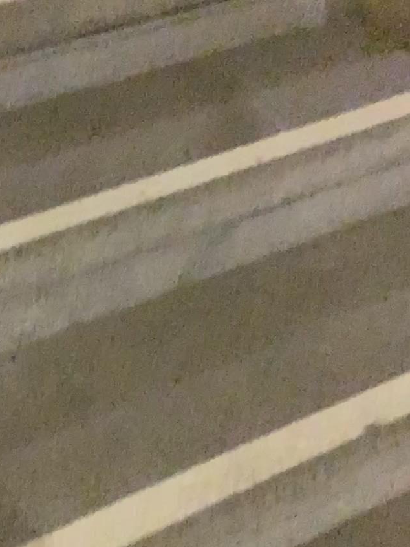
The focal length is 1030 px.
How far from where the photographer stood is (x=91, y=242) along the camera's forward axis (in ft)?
3.81

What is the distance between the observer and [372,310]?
50.7 inches

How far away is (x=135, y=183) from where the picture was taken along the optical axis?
123cm

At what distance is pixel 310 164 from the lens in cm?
130

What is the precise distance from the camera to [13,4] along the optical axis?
1.35m

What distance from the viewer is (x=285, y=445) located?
3.50 ft

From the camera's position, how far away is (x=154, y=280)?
4.24 ft

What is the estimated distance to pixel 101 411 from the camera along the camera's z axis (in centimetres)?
113

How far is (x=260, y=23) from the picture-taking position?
5.06ft
